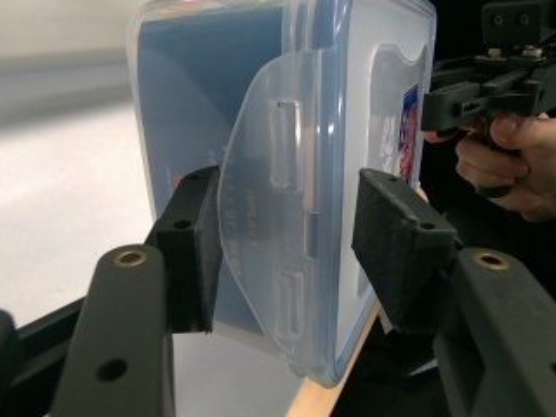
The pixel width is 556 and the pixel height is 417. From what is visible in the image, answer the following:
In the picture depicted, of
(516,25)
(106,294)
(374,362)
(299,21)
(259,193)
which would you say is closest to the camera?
(106,294)

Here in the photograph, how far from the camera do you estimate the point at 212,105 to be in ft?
0.424

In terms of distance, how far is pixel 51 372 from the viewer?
6.4 centimetres

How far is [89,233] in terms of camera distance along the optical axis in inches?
8.02

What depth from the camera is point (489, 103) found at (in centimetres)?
22.3

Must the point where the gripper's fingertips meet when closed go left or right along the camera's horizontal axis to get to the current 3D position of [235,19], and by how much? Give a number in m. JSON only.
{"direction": "left", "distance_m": 0.018}

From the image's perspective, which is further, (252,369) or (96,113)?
(96,113)

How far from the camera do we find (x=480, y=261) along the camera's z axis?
0.076 meters

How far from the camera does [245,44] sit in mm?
112

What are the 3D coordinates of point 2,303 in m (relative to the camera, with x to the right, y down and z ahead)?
(-0.122, 0.042, 0.161)

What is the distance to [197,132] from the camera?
0.139 meters

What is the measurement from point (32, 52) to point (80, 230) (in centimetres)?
12.5

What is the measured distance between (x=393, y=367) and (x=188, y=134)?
260 millimetres

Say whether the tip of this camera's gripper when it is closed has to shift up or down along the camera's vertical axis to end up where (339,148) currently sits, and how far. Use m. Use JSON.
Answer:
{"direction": "up", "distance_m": 0.019}

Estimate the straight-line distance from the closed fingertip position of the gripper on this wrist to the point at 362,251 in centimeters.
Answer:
2.2

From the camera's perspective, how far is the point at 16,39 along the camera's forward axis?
231mm

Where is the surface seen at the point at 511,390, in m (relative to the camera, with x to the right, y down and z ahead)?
(0.032, 0.025, 0.052)

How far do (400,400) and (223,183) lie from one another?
0.240 m

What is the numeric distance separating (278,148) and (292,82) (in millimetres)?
19

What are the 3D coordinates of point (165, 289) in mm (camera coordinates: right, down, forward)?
(-21, 15, 70)

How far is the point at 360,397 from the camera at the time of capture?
0.912 feet

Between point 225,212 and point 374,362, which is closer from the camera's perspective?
point 225,212

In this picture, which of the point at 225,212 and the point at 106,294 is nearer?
the point at 106,294

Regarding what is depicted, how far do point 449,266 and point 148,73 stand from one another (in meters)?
0.122

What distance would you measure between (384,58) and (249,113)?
90mm

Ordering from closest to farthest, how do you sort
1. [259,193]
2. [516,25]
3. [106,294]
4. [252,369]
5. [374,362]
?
[106,294] < [259,193] < [252,369] < [516,25] < [374,362]

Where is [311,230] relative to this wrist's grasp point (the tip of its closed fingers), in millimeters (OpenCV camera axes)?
(4, 4, 2)
